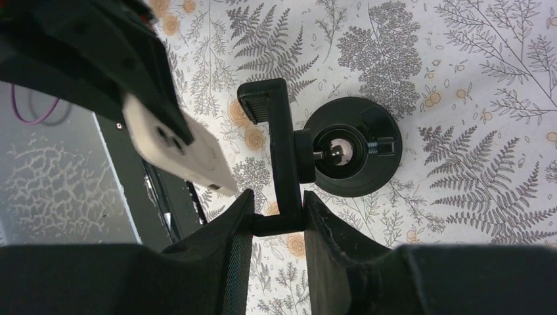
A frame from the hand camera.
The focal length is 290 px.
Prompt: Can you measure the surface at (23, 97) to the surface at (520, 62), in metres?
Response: 0.768m

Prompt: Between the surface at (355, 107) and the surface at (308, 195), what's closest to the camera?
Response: the surface at (308, 195)

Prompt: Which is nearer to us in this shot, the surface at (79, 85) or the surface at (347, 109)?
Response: the surface at (79, 85)

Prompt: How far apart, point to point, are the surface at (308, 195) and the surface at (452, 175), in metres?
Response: 0.234m

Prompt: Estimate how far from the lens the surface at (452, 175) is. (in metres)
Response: 0.297m

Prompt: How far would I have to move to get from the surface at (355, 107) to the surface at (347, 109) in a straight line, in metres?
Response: 0.009m

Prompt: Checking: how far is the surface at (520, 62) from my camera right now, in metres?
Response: 0.273m

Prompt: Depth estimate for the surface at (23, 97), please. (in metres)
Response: 0.534m

